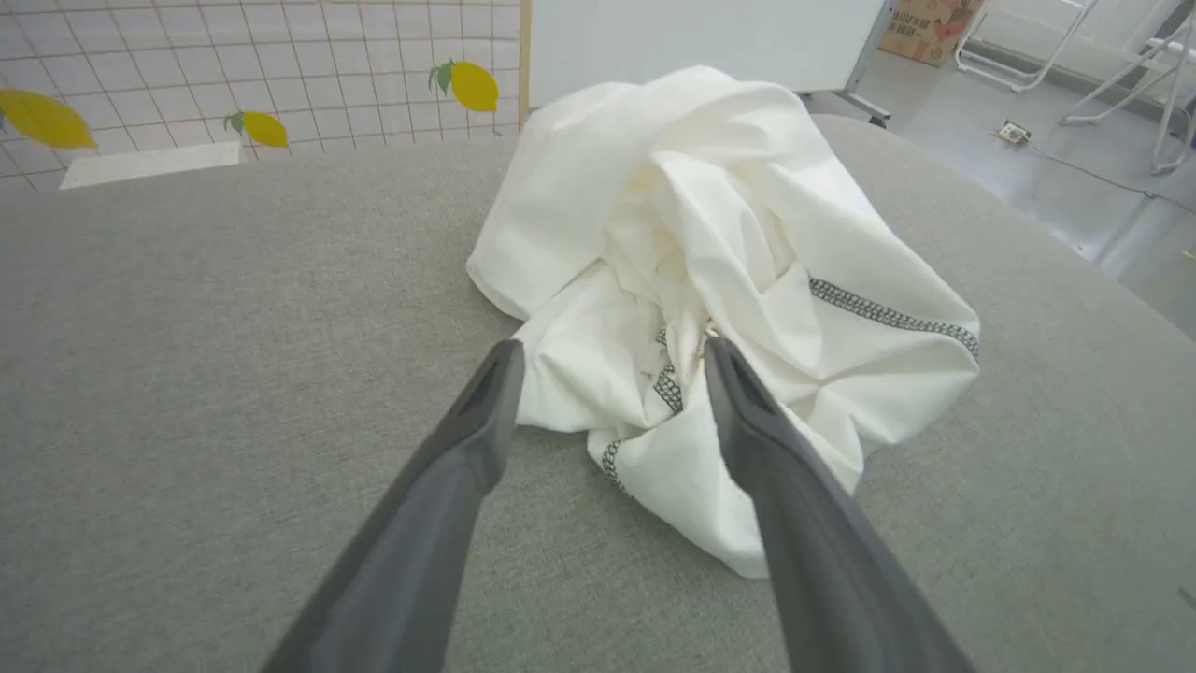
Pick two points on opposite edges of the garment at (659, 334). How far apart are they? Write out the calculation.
Real size: about 15.4 cm
Edge pixels: (557, 431), (842, 164)
Apparent size = sqrt((842 - 557)^2 + (431 - 164)^2) = 391 px
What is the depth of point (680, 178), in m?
0.152
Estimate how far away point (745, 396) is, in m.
0.089
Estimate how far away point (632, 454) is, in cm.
15.9
